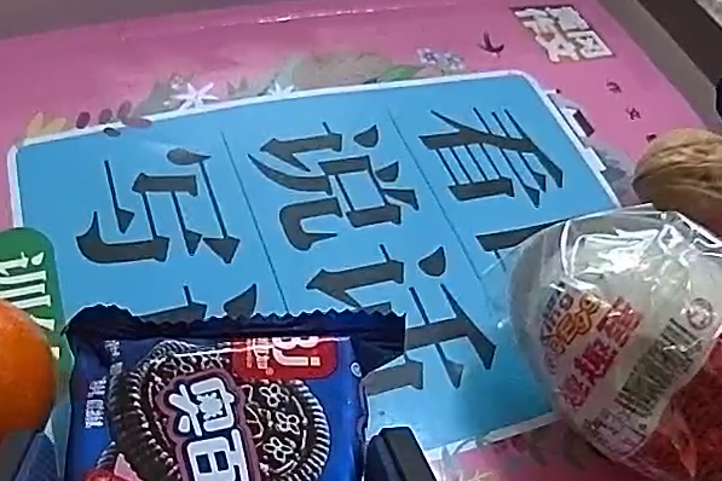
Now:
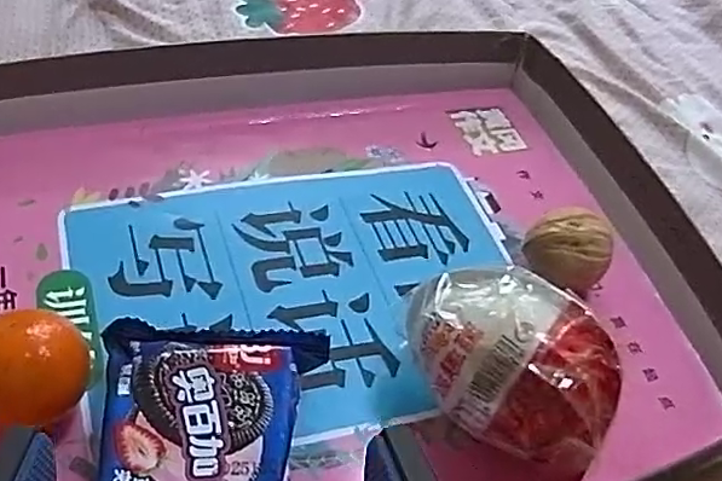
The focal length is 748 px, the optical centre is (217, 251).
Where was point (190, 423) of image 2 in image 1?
[199, 469]
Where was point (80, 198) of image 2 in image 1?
[37, 128]
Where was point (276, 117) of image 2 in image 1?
[297, 14]
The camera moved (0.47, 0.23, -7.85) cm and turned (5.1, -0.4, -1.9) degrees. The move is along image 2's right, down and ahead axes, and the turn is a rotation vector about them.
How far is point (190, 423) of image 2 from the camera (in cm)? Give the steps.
In image 1: (199, 469)
Lens distortion: small
With the camera's turn undone = (199, 469) rotated by (-5.1, 0.4, 1.9) degrees = (195, 543)
Disparity in y = 543 − 423 = 120 px
Pixels from centre = 543 − 251 = 292 px
Depth = (focal length × move down − pixels from centre × move ahead) ÷ disparity = (748 × 0.23 − 292 × (-7.85)) ÷ 120 = (172.04 − (-2292.2)) ÷ 120 = 2464.24 ÷ 120 = 20.5 cm
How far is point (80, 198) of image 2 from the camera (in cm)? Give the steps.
In image 1: (37, 128)
Lens distortion: small
With the camera's turn undone = (37, 128) rotated by (-5.1, 0.4, 1.9) degrees = (47, 190)
Disparity in x = 47 − 80 = -33 px
Pixels from centre = 47 − 217 = -170 px
Depth = (focal length × move right − pixels from centre × move ahead) ÷ disparity = (748 × 0.47 − (-170) × (-7.85)) ÷ (-33) = (351.56 − 1334.5) ÷ (-33) = -982.94 ÷ (-33) = 29.8 cm
